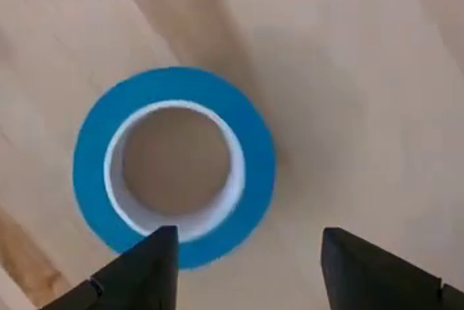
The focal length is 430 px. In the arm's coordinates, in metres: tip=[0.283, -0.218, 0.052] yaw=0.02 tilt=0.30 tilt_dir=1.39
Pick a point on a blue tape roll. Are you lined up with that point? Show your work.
Blue tape roll: pixel (218, 227)
Going straight down, the gripper lands at: (240, 236)
Gap right in the picture ≈ -0.007 m
Gap up in the picture ≈ 0.003 m
Picture right, in the arm's axes = (cos(yaw), sin(yaw)) = (cos(0.02), sin(0.02)) = (1.000, 0.020)
Picture up, in the arm's axes = (-sin(yaw), cos(yaw)) = (-0.020, 1.000)
Move = gap right × picture right + gap up × picture up = -0.007 × (1.000, 0.020) + 0.003 × (-0.020, 1.000) = (-0.007, 0.003) m
New position = tip + move = (0.283, -0.218) + (-0.007, 0.003) = (0.276, -0.215) m
Distance to move = √((-0.007)² + 0.003²) = 0.008 m
Lined up (within 0.02 m)? 0.008 < 0.02, so yes
